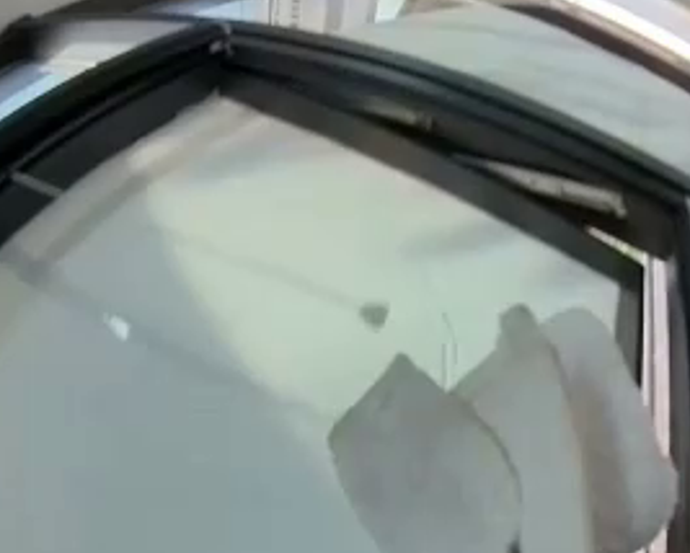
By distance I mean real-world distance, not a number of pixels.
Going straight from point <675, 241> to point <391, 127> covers 413 mm.
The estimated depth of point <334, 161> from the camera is 585 mm.
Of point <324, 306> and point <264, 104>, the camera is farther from point <264, 104>.
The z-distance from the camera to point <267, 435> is 309 mm.
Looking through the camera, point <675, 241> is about 361 mm away.
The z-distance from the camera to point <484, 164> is 527 mm.
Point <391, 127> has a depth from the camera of 573 mm.
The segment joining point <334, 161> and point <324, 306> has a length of 261 mm.
